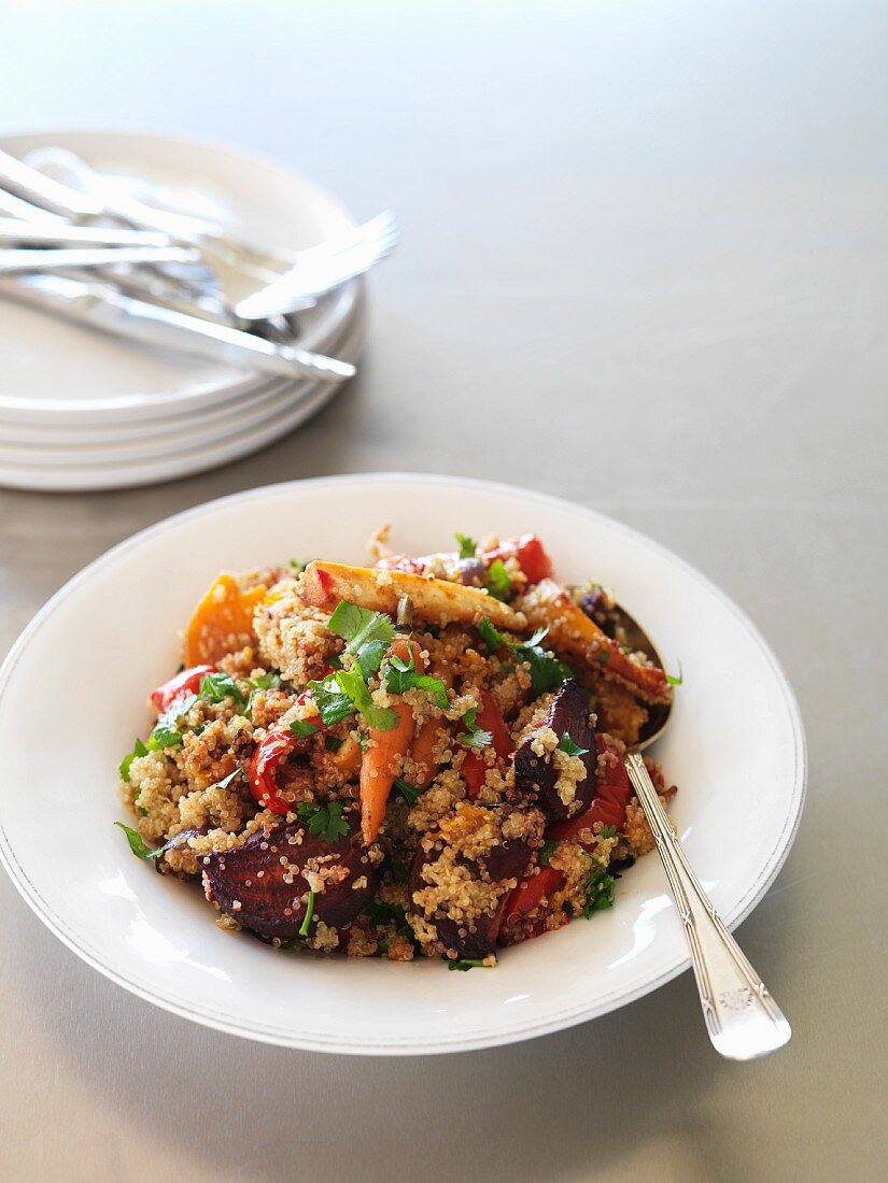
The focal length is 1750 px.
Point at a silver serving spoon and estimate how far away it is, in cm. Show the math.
Location: (702, 924)
Edges: (614, 608), (752, 1059)
Span in pixels = sqrt((752 - 614)^2 + (1059 - 608)^2) = 472 px
Real span: about 15.4 cm
Distance from the camera = focal length * real span / span in pixels = 1750 * 15.4 / 472 = 57.1 cm
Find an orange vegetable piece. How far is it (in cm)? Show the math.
Location: (386, 750)
Edges: (365, 842), (412, 641)
Span in pixels = sqrt((412 - 365)^2 + (842 - 641)^2) = 206 px
Real span: about 7.3 cm
Distance from the camera = focal length * real span / span in pixels = 1750 * 7.3 / 206 = 62.0 cm
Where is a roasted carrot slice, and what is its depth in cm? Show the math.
Location: (400, 584)
Edges: (300, 580), (523, 617)
Span in pixels = sqrt((523 - 300)^2 + (617 - 580)^2) = 226 px
Real span: about 8.4 cm
Distance from the camera = focal length * real span / span in pixels = 1750 * 8.4 / 226 = 65.0 cm
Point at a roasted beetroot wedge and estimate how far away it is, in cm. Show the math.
Location: (284, 883)
Edges: (203, 883), (378, 878)
Span in pixels = sqrt((378 - 203)^2 + (883 - 878)^2) = 175 px
Real span: about 6.0 cm
Distance from the camera = focal length * real span / span in pixels = 1750 * 6.0 / 175 = 60.0 cm
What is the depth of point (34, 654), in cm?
68.0
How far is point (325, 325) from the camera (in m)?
0.904
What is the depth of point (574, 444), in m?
0.947
